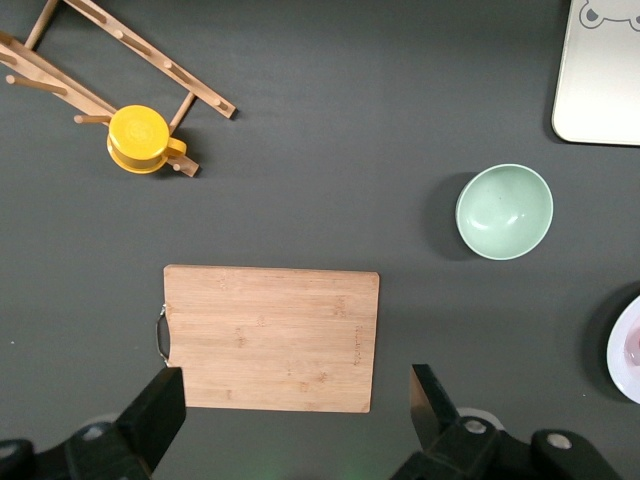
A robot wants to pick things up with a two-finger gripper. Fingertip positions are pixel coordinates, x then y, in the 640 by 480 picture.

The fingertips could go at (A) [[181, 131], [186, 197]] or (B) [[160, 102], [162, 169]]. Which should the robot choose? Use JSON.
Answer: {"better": "B", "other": "slips"}

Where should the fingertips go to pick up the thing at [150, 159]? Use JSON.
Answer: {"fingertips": [[147, 98], [162, 169]]}

